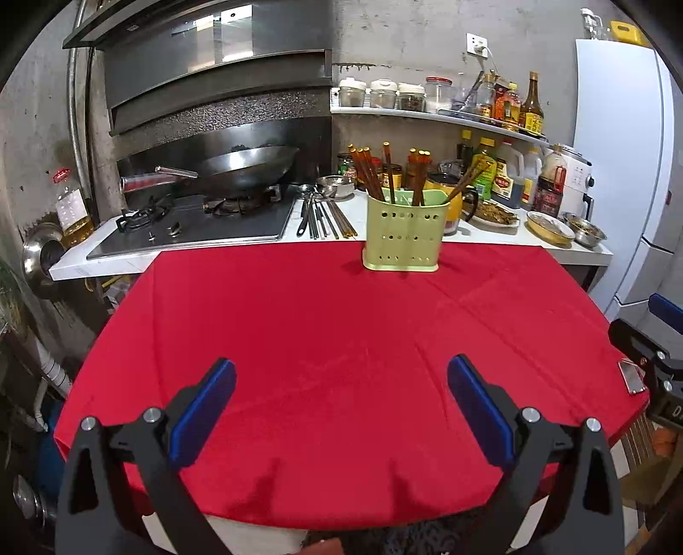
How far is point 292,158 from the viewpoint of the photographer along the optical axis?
641 millimetres

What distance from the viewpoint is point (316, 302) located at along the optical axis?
39.8cm

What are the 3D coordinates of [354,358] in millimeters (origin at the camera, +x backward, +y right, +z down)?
(-315, 18, 88)

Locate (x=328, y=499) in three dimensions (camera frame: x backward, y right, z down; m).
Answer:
(-0.181, -0.011, 0.193)

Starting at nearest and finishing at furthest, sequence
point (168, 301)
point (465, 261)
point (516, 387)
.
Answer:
point (516, 387), point (168, 301), point (465, 261)

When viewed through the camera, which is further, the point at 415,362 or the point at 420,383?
the point at 415,362

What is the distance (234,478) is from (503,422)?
24.6cm

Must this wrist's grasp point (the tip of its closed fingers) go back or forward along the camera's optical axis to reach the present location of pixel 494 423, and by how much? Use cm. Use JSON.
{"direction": "back", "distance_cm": 6.5}

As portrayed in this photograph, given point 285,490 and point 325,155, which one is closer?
point 285,490

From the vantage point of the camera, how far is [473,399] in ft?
0.274

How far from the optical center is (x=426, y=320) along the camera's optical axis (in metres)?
0.366

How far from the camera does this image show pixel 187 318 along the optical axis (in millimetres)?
364

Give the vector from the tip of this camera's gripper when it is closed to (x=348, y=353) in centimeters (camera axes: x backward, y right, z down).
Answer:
(-19.1, 1.1, 4.7)

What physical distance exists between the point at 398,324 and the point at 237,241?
39.7 centimetres

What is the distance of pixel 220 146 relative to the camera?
76.9 cm

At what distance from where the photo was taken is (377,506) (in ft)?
0.574

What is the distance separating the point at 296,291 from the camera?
1.373ft

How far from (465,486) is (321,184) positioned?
0.786 meters

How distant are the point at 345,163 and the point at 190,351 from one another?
72.2 centimetres

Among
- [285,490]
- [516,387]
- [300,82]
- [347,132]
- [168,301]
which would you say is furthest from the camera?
[347,132]

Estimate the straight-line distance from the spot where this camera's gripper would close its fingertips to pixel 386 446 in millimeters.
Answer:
162

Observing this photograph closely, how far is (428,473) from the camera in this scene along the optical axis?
0.198 meters

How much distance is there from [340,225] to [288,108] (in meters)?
0.483

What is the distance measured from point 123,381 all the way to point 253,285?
0.270m

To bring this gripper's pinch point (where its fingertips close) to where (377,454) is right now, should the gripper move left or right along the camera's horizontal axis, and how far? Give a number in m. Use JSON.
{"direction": "right", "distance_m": 0.036}

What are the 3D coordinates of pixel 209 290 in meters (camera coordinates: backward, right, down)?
(-0.418, -0.227, 0.006)
